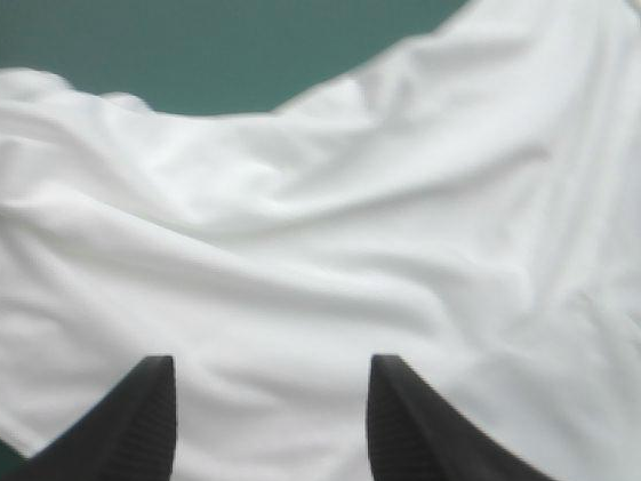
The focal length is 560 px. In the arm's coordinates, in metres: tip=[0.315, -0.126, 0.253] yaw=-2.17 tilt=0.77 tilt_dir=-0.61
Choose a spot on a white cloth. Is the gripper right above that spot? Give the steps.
White cloth: at (287, 263)
Where the gripper would land: (274, 449)
Error right in the image ~ 0.009 m
Error up in the image ~ 0.100 m
Image right, in the arm's axes = (cos(yaw), sin(yaw)) = (cos(-2.17), sin(-2.17)) = (-0.564, -0.826)
Image up, in the arm's axes = (-sin(yaw), cos(yaw)) = (0.826, -0.564)
Move = error right * image right + error up * image up = 0.009 * (-0.564, -0.826) + 0.100 * (0.826, -0.564) = (0.078, -0.064) m
Target = tip + move = (0.315, -0.126) + (0.078, -0.064) = (0.393, -0.190) m
Length of the move = sqrt(0.078**2 + (-0.064)**2) = 0.101 m
Lined up (within 0.02 m)? 0.101 >= 0.02, so no
